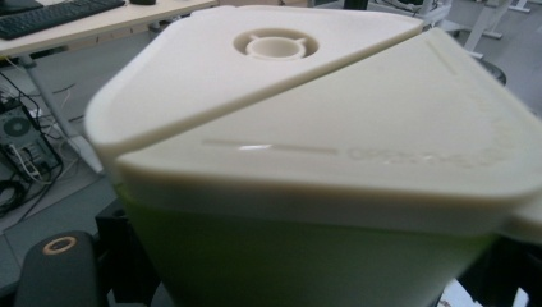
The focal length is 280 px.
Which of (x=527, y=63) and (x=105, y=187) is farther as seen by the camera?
(x=527, y=63)

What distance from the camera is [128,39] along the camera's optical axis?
1347mm

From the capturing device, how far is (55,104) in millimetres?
1232

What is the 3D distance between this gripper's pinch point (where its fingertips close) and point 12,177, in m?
1.536

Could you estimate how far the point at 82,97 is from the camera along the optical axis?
165.7 centimetres

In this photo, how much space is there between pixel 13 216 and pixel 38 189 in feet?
0.447

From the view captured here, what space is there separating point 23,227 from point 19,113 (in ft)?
4.183

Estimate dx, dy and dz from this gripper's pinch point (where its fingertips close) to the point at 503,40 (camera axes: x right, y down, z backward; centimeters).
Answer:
(226.1, -112.0, -258.5)

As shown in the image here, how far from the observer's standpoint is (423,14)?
1.380m

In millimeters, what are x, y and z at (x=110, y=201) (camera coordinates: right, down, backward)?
(-102, 30, -176)

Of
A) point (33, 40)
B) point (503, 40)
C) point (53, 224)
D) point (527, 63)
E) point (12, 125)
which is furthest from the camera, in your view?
point (503, 40)

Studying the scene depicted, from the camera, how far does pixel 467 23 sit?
284.9cm

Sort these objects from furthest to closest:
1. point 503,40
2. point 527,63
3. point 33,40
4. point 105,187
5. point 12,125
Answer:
point 503,40 > point 527,63 > point 12,125 > point 33,40 > point 105,187

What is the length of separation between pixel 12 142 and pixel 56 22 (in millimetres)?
555

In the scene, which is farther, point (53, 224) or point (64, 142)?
point (64, 142)

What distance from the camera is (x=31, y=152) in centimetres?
116.6

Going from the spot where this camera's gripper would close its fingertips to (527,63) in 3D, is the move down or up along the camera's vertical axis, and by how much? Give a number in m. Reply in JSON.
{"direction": "up", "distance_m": 0.774}

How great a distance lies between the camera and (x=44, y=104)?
4.194 ft

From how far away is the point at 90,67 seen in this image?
4.193 feet

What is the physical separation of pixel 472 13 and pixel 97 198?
13.456ft

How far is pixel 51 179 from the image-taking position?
125.0 cm

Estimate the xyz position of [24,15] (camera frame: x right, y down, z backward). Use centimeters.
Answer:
(-78.3, -43.8, -87.8)

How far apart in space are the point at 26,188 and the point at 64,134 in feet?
0.978

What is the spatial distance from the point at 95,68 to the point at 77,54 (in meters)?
0.096

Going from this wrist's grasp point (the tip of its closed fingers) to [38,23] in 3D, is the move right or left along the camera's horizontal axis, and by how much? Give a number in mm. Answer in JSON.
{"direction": "left", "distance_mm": 720}

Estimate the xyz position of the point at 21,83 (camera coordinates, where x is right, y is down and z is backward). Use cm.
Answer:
(-108.2, -30.3, -119.2)
